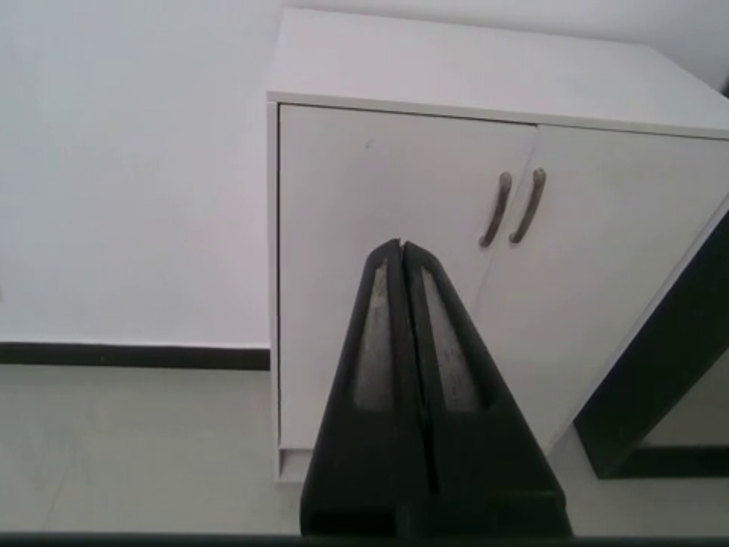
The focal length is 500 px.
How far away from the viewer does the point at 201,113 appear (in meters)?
0.683

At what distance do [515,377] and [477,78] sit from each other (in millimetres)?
423

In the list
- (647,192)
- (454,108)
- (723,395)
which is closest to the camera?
(454,108)

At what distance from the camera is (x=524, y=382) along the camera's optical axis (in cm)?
72.3

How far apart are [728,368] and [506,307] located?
0.419 m

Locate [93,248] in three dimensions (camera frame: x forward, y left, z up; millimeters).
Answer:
(828, 458, 43)

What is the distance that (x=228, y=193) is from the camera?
77.1cm

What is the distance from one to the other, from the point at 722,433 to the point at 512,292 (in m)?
0.652

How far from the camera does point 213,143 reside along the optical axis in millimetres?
713

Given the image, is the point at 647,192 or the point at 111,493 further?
the point at 111,493

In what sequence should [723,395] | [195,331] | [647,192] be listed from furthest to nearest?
1. [195,331]
2. [723,395]
3. [647,192]

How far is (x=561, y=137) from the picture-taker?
0.459 metres

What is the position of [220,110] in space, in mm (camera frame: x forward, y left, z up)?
(681, 198, 225)

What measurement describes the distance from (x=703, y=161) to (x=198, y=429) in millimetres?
910

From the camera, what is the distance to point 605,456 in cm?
95.7

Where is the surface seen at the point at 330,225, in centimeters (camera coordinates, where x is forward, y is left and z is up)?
(48.9, 3.4, 4.8)

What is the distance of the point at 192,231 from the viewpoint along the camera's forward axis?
817mm

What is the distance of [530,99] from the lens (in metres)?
0.457

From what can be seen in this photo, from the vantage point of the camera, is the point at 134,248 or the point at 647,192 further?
the point at 134,248

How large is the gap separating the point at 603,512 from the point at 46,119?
1.163m

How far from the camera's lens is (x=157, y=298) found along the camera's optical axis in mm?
916

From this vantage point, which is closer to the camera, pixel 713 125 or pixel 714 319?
pixel 713 125

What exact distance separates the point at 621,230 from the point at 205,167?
565 millimetres
